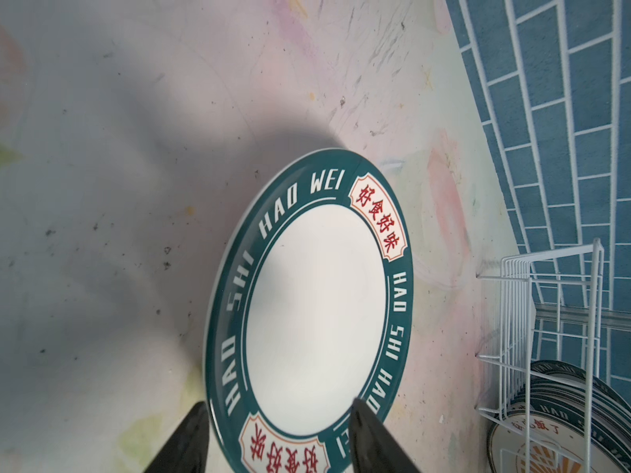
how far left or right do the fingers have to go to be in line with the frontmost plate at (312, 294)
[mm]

24 millimeters right

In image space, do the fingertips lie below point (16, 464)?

no

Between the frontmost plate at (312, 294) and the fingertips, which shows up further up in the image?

the frontmost plate at (312, 294)

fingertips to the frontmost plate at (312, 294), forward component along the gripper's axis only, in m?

0.079 meters

